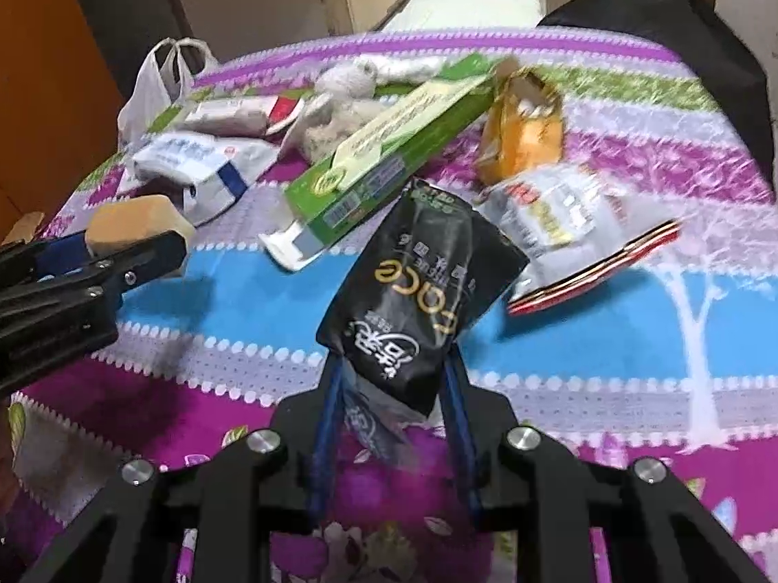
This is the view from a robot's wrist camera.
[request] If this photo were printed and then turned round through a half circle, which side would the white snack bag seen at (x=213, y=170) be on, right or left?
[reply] Right
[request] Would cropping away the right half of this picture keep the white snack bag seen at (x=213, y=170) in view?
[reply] Yes
